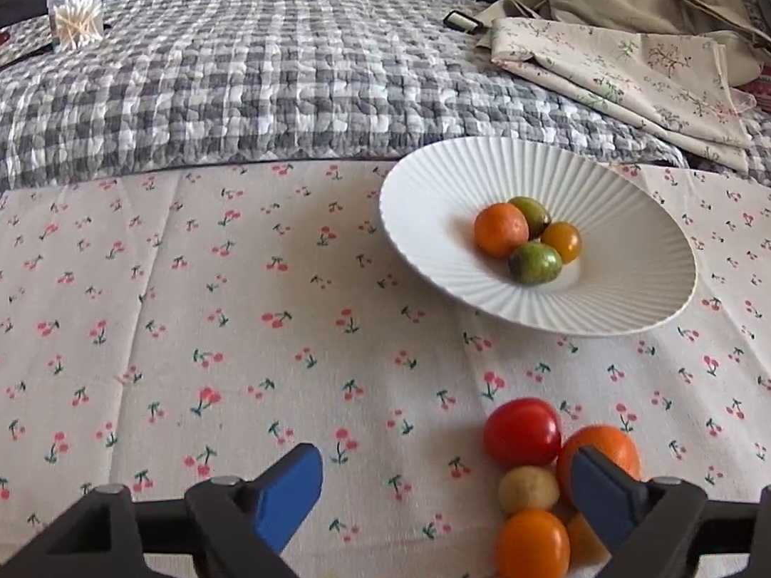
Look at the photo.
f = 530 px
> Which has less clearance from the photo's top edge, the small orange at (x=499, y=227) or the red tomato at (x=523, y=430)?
The small orange
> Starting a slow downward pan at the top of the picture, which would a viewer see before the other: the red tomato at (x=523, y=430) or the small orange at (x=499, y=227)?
The small orange
